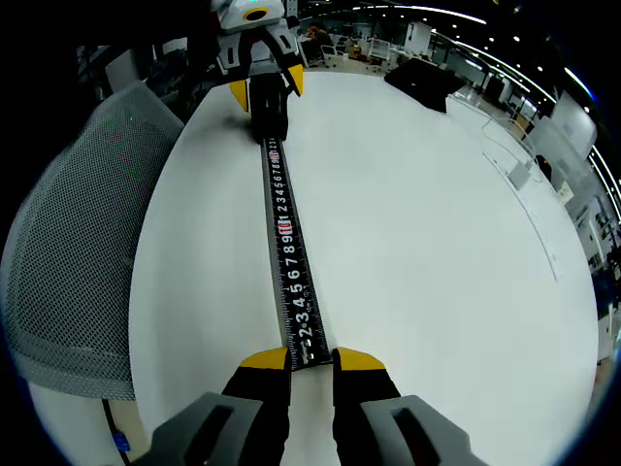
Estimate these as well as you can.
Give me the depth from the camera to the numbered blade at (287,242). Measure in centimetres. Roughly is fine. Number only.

15

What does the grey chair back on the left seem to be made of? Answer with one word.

Mesh

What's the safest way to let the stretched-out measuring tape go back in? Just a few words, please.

Slowly, keeping hold of its end

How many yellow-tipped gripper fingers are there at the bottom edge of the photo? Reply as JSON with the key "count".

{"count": 2}

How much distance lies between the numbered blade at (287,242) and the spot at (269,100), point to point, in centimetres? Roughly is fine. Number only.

19

